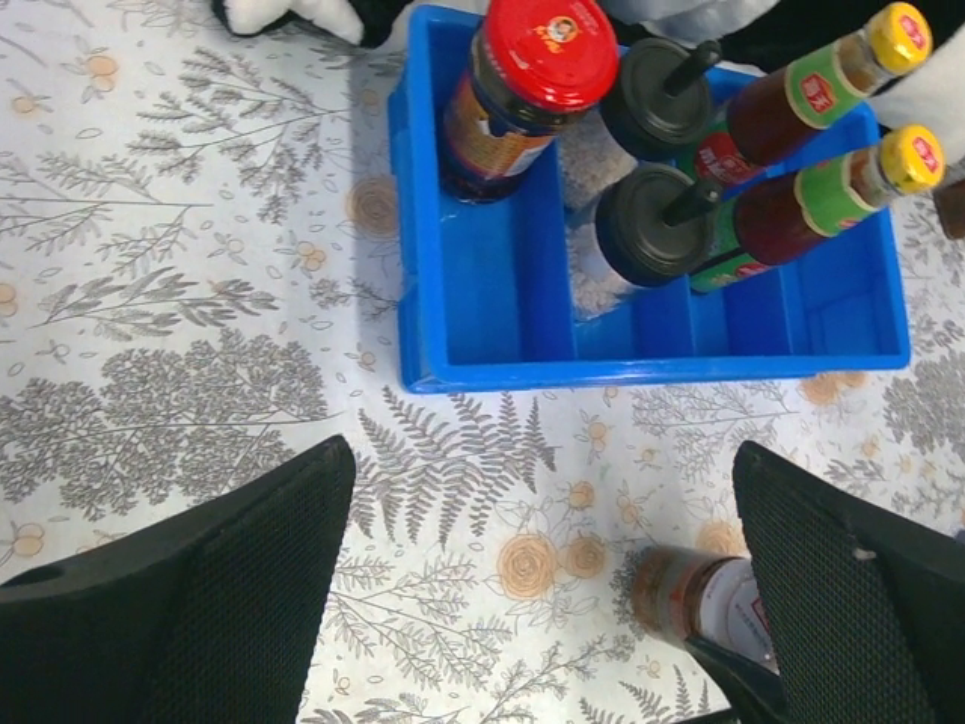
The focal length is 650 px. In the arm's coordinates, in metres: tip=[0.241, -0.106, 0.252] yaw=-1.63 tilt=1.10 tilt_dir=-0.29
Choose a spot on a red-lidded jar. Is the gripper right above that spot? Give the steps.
Red-lidded jar: pixel (536, 79)
Going straight down, the gripper lands at: (368, 470)
Error right in the image ≈ 0.039 m
Error up in the image ≈ 0.170 m
Image right, in the arm's axes = (cos(yaw), sin(yaw)) = (cos(-1.63), sin(-1.63)) = (-0.059, -0.998)
Image up, in the arm's axes = (-sin(yaw), cos(yaw)) = (0.998, -0.059)
Move = error right × image right + error up × image up = 0.039 × (-0.059, -0.998) + 0.170 × (0.998, -0.059) = (0.167, -0.049) m
New position = tip + move = (0.241, -0.106) + (0.167, -0.049) = (0.408, -0.155) m
Distance to move = √(0.167² + (-0.049)²) = 0.174 m
Lined up (within 0.02 m)? 0.174 ≥ 0.02, so no
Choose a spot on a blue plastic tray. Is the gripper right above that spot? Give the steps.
Blue plastic tray: pixel (807, 320)
Going straight down, the gripper lands at: (368, 470)
Error right in the image ≈ 0.338 m
Error up in the image ≈ 0.124 m
Image right, in the arm's axes = (cos(yaw), sin(yaw)) = (cos(-1.63), sin(-1.63)) = (-0.059, -0.998)
Image up, in the arm's axes = (-sin(yaw), cos(yaw)) = (0.998, -0.059)
Move = error right × image right + error up × image up = 0.338 × (-0.059, -0.998) + 0.124 × (0.998, -0.059) = (0.104, -0.345) m
New position = tip + move = (0.241, -0.106) + (0.104, -0.345) = (0.345, -0.451) m
Distance to move = √(0.104² + (-0.345)²) = 0.360 m
Lined up (within 0.02 m)? 0.360 ≥ 0.02, so no
